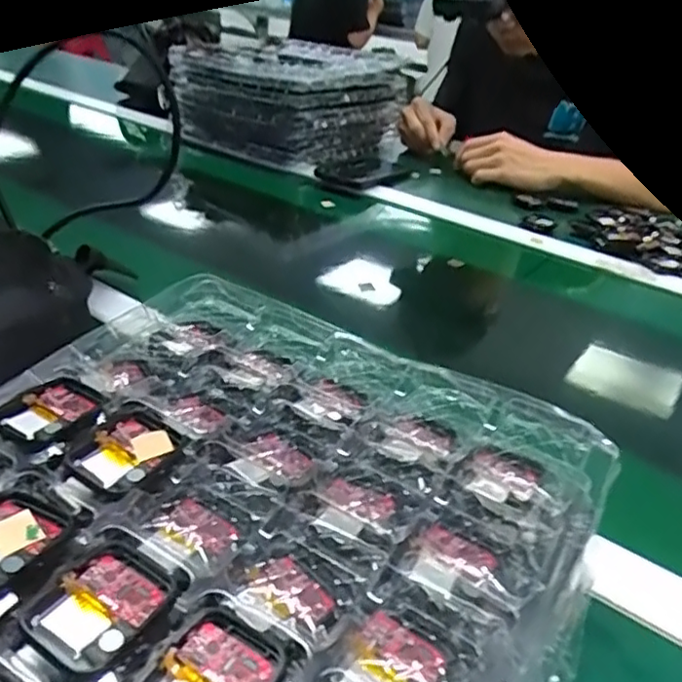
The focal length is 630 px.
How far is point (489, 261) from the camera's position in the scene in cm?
118.6

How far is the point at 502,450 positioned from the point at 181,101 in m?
0.855

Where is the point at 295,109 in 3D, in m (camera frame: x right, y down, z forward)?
(-0.063, -0.322, 0.880)

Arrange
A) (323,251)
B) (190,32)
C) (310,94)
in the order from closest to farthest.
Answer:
(310,94) < (323,251) < (190,32)

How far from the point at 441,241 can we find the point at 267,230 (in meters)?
0.401

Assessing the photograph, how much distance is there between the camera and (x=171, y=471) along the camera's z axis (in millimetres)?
272

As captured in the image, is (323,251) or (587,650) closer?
(587,650)

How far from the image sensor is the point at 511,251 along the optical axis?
1179mm

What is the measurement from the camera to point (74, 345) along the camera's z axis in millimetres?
332

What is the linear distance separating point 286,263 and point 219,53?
35.1 centimetres

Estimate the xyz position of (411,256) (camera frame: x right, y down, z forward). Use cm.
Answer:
(13.6, -16.2, 121.8)

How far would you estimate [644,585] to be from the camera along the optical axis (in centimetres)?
31.7

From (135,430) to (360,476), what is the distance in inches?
4.09

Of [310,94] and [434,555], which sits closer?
[434,555]

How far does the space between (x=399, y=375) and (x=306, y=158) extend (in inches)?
25.69

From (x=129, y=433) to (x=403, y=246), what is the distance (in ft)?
3.155

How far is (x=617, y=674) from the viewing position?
28.5cm

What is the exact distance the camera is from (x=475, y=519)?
0.868ft

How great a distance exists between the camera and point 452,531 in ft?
0.860

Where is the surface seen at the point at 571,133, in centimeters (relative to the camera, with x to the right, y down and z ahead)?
(41.7, -37.4, 114.5)

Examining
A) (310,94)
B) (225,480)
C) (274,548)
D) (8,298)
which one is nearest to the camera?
(274,548)

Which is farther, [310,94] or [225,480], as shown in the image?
[310,94]

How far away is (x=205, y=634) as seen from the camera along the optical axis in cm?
20.7
